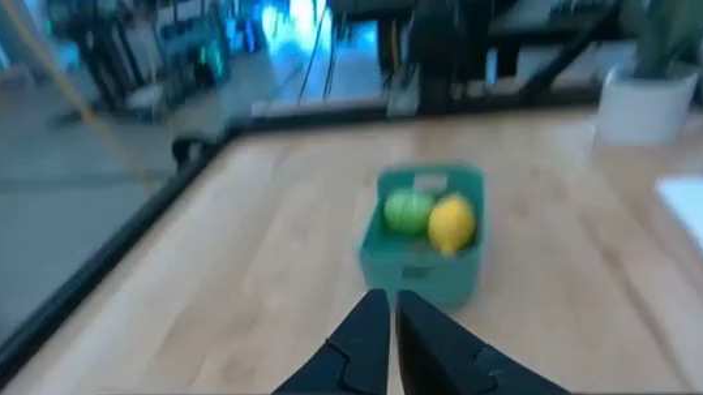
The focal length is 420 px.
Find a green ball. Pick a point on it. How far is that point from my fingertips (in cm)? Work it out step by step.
Where the fingertips would meet: at (394, 312), depth ≈ 11.0 cm
Green ball: at (406, 210), depth ≈ 41.0 cm
Ahead = object depth − fingertip depth = 41.0 − 11.0 = 30.0 cm
Right of the fingertips ≈ 3.9 cm
Down from the fingertips ≈ -4.6 cm
Distance = √(ahead² + right² + down²) = √(30.0² + 3.9² + (-4.6)²) = 30.6 cm
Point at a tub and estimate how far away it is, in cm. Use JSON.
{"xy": [424, 244], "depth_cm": 41.1}
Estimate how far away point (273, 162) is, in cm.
65.4
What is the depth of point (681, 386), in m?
0.261
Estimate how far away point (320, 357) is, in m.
0.069
